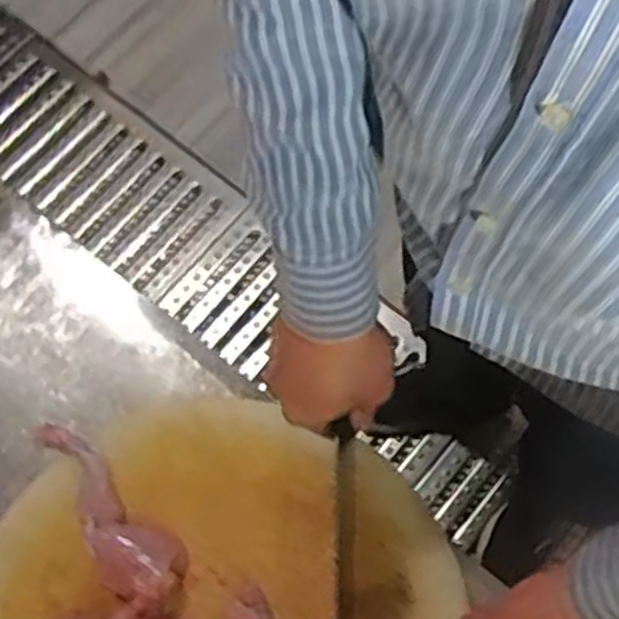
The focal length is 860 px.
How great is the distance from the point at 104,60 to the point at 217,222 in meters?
0.421

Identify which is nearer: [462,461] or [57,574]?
[57,574]

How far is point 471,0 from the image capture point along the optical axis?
0.320 m

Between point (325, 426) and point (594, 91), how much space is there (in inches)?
13.88

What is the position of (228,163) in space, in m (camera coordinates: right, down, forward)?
(-0.140, -0.261, 1.643)

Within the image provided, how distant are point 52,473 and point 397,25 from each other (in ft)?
1.597

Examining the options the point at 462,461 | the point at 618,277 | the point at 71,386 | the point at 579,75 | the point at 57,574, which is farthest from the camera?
the point at 462,461

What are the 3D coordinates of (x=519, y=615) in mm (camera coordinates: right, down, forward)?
(131, 192, 514)

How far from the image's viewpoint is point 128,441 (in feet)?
2.322

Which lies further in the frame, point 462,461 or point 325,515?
point 462,461

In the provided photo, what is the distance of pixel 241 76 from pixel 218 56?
4.400ft

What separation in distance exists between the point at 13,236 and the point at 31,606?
318mm

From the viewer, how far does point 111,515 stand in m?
0.685

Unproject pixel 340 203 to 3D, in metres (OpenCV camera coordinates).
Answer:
(0.019, -0.058, 0.494)

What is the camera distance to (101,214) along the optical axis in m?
1.663

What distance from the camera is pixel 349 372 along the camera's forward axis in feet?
1.849

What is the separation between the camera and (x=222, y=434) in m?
0.725

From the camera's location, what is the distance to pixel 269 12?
1.452 feet

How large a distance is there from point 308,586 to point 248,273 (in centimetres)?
99.7

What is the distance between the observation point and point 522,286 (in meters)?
0.406

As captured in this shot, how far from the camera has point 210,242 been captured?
5.301 feet

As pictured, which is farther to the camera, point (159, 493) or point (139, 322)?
point (139, 322)

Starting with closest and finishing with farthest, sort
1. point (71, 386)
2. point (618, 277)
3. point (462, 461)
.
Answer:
point (618, 277), point (71, 386), point (462, 461)
